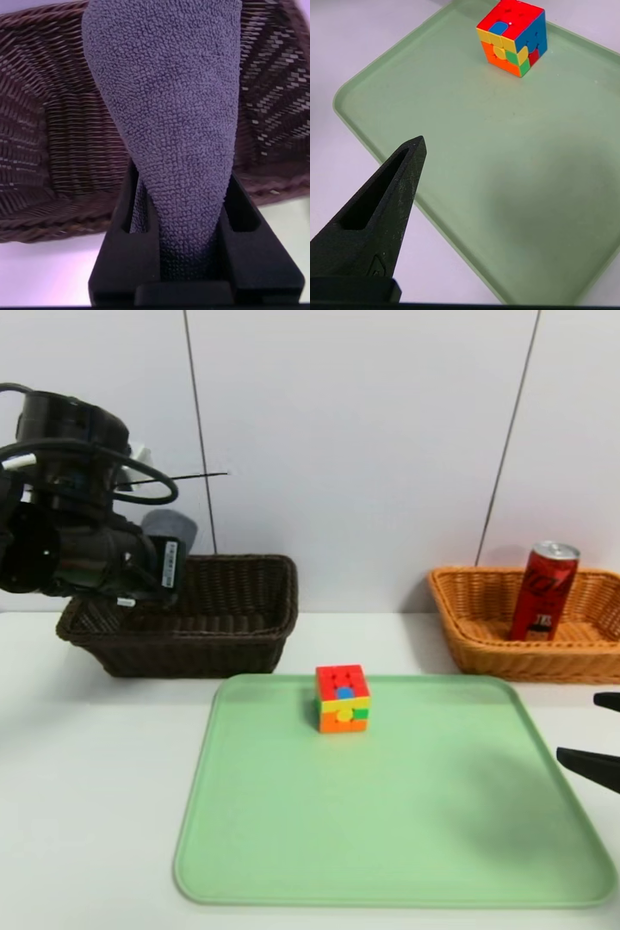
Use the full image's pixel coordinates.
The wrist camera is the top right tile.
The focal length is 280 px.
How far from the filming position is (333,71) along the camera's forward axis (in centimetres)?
44.9

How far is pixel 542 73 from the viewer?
32.2cm

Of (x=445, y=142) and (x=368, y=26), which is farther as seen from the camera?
(x=368, y=26)

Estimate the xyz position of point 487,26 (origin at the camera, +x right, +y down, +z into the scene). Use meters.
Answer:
(0.026, -0.140, 0.304)

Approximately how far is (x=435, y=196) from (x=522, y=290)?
0.123 meters

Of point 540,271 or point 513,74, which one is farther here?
point 513,74

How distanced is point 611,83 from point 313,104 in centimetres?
39.5

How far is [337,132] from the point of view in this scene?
0.382 meters

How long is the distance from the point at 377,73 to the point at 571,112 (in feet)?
0.896

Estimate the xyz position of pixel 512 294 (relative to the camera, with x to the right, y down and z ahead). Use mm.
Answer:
(39, 114, 224)

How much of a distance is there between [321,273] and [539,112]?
0.884ft

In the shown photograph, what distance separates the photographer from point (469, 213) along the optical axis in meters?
0.270

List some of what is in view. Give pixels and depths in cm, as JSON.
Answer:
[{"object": "tray", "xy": [445, 121], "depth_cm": 33.3}, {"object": "cube", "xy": [511, 37], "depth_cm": 28.5}]

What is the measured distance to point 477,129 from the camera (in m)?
0.313

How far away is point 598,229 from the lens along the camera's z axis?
224 mm

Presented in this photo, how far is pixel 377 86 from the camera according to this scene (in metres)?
0.400

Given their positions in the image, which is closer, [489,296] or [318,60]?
[489,296]

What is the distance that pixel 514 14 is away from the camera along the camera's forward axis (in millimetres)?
300
